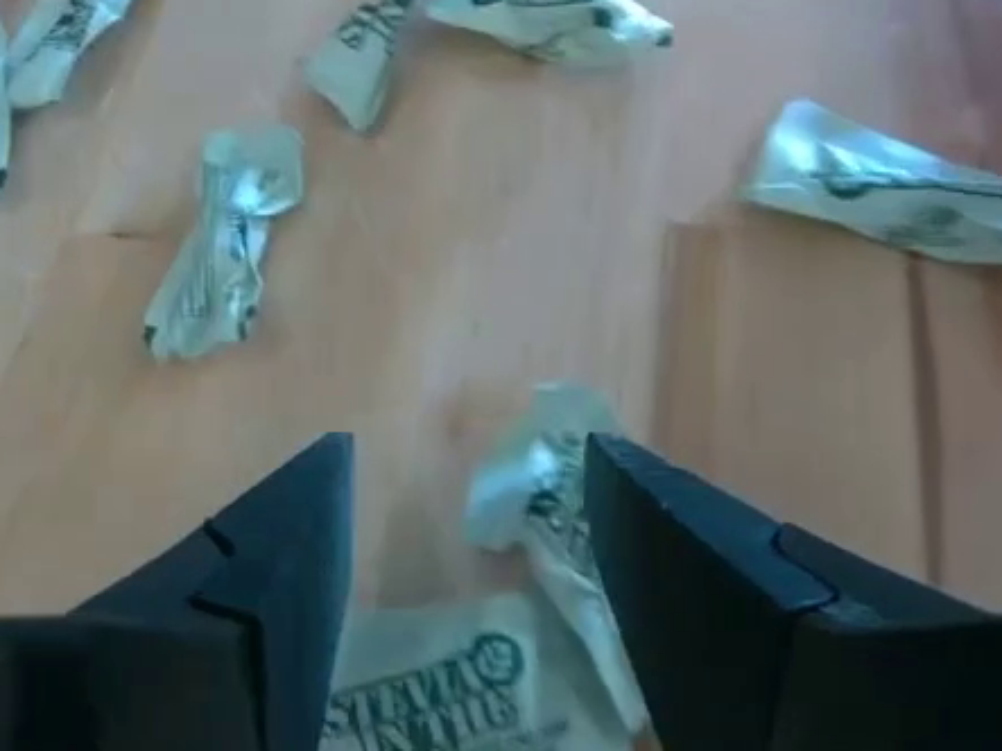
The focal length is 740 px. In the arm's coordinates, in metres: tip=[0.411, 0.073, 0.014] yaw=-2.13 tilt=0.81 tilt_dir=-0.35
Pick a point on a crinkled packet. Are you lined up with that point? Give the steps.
Crinkled packet: at (840, 173)
Going straight down, the gripper lands at: (495, 488)
Gap right in the image ~ 0.067 m
Gap up in the image ~ 0.059 m
Image right, in the arm's axes = (cos(yaw), sin(yaw)) = (cos(-2.13), sin(-2.13)) = (-0.531, -0.848)
Image up, in the arm's axes = (-sin(yaw), cos(yaw)) = (0.848, -0.531)
Move = gap right * image right + gap up * image up = 0.067 * (-0.531, -0.848) + 0.059 * (0.848, -0.531) = (0.014, -0.088) m
Goal = tip + move = (0.411, 0.073) + (0.014, -0.088) = (0.425, -0.015) m
Distance to move = sqrt(0.014**2 + (-0.088)**2) = 0.089 m
Lined up (within 0.02 m)? 0.089 >= 0.02, so no
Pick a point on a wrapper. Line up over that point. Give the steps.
Wrapper: at (202, 313)
Going straight down, the gripper lands at: (495, 488)
Gap right in the image ~ -0.056 m
Gap up in the image ~ 0.037 m
Image right, in the arm's axes = (cos(yaw), sin(yaw)) = (cos(-2.13), sin(-2.13)) = (-0.531, -0.848)
Image up, in the arm's axes = (-sin(yaw), cos(yaw)) = (0.848, -0.531)
Move = gap right * image right + gap up * image up = -0.056 * (-0.531, -0.848) + 0.037 * (0.848, -0.531) = (0.061, 0.028) m
Goal = tip + move = (0.411, 0.073) + (0.061, 0.028) = (0.472, 0.101) m
Distance to move = sqrt(0.061**2 + 0.028**2) = 0.067 m
Lined up to begin with (within 0.02 m)? 0.067 >= 0.02, so no
